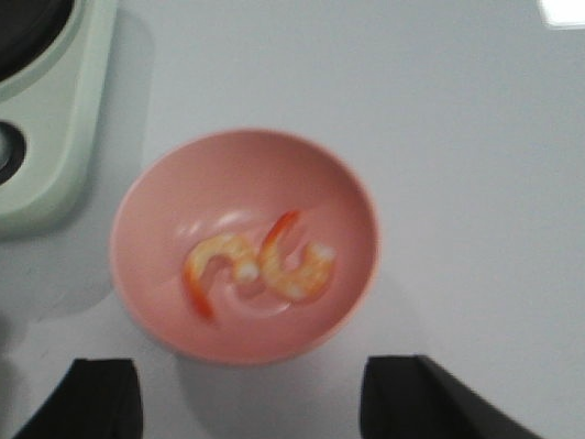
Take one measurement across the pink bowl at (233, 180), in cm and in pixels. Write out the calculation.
Physical span ≈ 13.2 cm
Opposite edges: (110, 247), (378, 247)
Span in pixels = 378 − 110 = 268 px
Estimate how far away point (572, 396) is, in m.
0.270
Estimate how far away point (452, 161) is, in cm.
33.5
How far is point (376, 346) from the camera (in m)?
0.293
